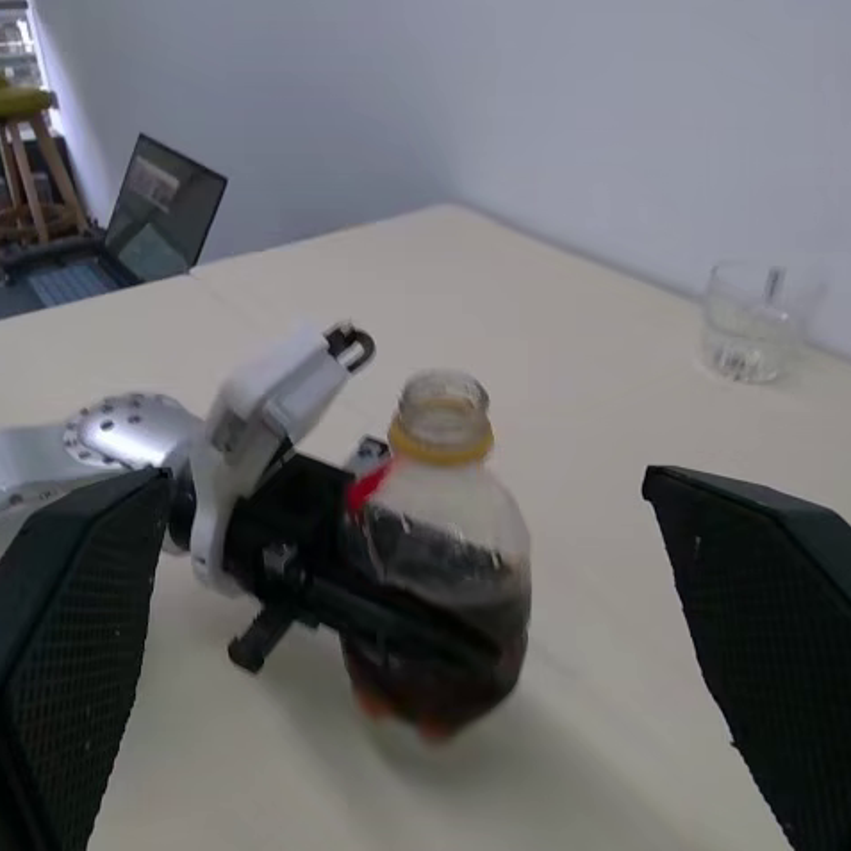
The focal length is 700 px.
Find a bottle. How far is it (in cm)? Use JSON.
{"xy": [432, 528], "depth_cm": 23.7}
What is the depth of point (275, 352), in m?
0.240
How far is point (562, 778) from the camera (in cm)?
30.8
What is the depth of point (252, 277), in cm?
79.4
